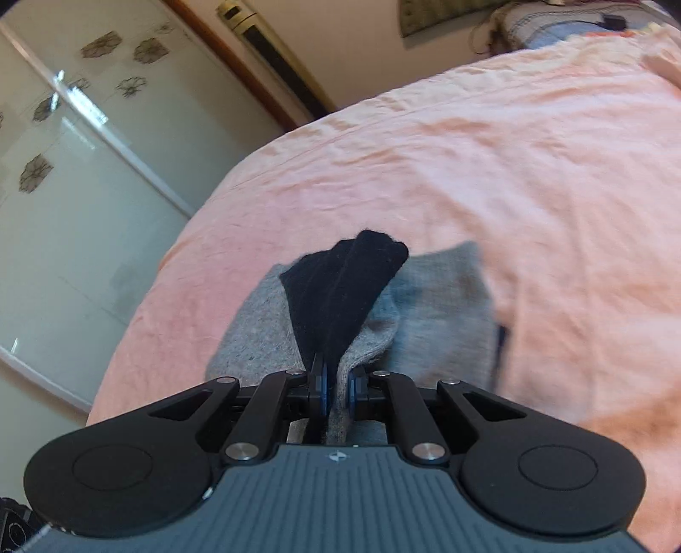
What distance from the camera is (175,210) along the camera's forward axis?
1013mm

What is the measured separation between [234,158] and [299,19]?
688 millimetres

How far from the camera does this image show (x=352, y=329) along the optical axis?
141 mm

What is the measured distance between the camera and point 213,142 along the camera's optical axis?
118.8 cm

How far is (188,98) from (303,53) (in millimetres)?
528

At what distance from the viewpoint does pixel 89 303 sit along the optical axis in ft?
2.428

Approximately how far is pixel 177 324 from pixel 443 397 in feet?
1.619

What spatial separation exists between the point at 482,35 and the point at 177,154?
4.123 feet

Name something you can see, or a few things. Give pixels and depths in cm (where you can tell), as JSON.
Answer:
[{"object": "glass door", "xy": [85, 162]}, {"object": "dark cuff", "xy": [345, 289], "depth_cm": 15.4}, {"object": "bed", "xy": [532, 162], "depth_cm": 24.0}]

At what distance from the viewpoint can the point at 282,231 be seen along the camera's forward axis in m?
0.443

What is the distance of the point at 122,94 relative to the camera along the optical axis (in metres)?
0.831

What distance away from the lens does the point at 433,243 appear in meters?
0.265

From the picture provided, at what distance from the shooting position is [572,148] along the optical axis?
0.216 m

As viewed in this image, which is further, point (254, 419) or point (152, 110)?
point (152, 110)

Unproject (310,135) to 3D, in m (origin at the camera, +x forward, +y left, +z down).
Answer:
(0.634, 0.057, -0.323)

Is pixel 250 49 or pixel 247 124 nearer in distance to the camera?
pixel 250 49

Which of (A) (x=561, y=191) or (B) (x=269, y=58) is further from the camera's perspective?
(B) (x=269, y=58)

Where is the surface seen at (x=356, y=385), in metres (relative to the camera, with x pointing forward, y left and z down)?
(0.098, -0.006, 0.032)
